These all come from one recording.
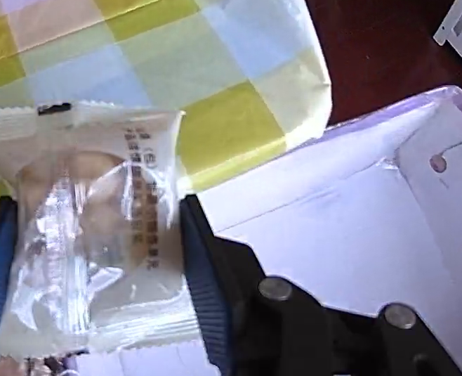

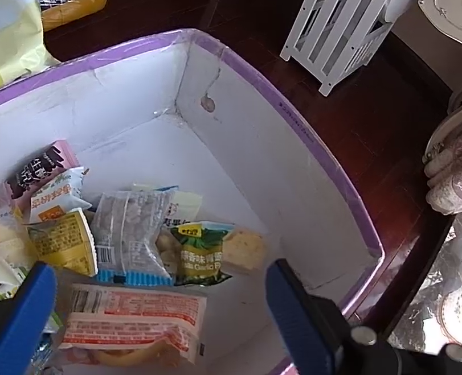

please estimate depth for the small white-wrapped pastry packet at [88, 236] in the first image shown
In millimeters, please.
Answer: 101 mm
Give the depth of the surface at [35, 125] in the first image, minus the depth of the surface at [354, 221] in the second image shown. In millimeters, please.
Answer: -137 mm
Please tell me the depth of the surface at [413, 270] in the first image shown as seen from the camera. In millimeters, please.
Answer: 359 mm
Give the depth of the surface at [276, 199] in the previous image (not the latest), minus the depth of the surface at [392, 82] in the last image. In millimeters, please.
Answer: -996 mm
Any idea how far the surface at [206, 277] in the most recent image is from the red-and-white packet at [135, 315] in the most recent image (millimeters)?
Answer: 65 mm
